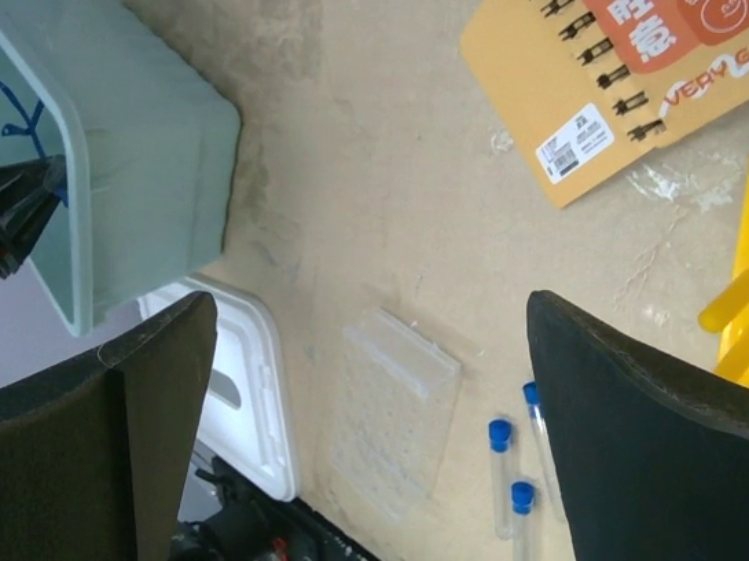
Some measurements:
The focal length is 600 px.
Operator: If the left half of the photo were blacked out, could you still see the teal bin @ <80, 90>?
Robot: no
Operator: If the teal bin @ <80, 90> slid sideways at a constant speed, which way, left or right, would get it out of the photo later?
Robot: right
